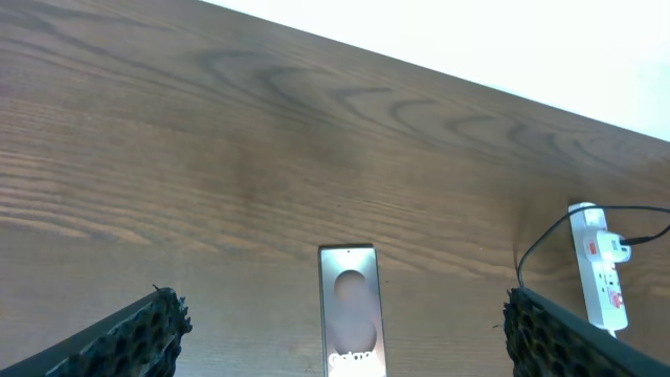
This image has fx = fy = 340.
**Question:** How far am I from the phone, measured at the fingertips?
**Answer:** 35.0 centimeters.

